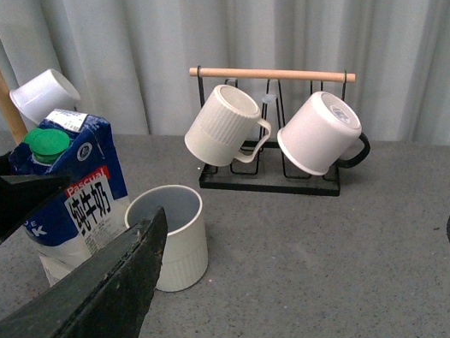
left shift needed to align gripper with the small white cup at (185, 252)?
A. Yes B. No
A

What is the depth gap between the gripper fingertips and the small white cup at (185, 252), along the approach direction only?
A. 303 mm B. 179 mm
B

